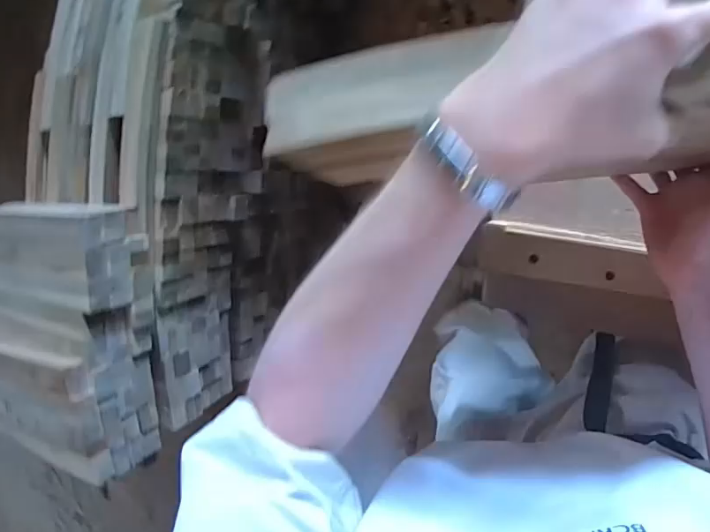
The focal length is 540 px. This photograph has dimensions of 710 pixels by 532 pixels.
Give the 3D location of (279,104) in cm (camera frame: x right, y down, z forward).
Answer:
(-4.9, -9.2, 30.9)

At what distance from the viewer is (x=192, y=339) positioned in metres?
1.03

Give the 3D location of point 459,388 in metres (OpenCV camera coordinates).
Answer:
(0.141, 0.169, 0.729)

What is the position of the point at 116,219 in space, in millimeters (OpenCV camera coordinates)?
(-392, -74, 810)

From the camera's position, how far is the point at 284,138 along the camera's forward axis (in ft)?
1.01

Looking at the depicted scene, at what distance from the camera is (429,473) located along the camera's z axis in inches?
15.09

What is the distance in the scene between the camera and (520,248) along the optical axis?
50.5 cm

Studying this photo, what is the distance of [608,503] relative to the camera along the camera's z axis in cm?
30.7

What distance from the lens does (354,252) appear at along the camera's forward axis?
0.25 meters

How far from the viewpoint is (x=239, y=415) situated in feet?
0.94

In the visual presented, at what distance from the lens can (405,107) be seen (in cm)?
27.3

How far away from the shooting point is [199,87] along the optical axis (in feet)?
3.09
